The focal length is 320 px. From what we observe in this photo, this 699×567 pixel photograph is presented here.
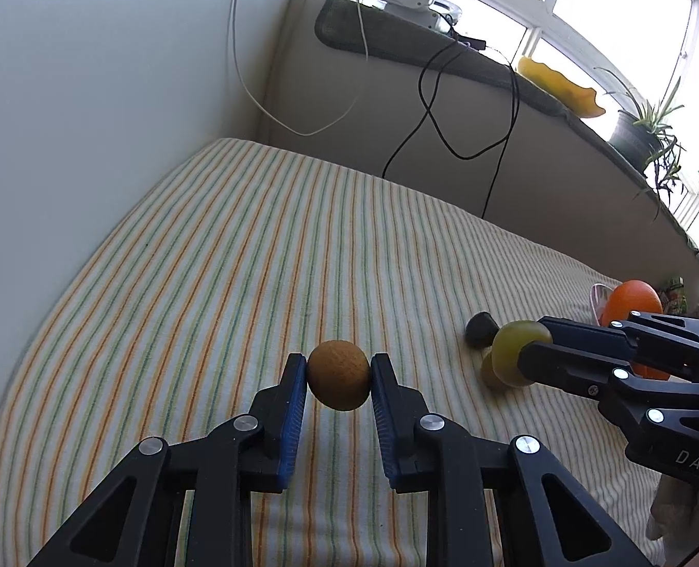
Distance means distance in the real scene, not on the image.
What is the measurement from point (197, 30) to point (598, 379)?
328mm

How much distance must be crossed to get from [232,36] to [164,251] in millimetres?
230

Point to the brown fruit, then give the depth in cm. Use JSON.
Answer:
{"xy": [338, 375], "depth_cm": 11.0}

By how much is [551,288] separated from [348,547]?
0.31m

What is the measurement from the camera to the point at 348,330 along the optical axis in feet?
0.58

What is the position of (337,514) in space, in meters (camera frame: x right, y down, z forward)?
(-0.004, 0.094, 0.104)

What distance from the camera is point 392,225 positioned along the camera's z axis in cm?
26.7

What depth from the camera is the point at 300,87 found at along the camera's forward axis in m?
0.42

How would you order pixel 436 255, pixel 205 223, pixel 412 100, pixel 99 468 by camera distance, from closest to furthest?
1. pixel 99 468
2. pixel 205 223
3. pixel 436 255
4. pixel 412 100

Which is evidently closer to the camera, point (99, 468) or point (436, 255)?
point (99, 468)

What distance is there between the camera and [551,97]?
389 mm

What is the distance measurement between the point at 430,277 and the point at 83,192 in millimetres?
244

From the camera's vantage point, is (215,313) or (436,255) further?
(436,255)

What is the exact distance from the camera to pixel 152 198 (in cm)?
19.8

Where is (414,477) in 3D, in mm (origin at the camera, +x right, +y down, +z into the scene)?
(16, 47, 66)

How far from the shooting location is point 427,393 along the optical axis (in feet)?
0.53

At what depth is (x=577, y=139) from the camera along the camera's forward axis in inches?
16.79

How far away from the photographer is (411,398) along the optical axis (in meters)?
0.09
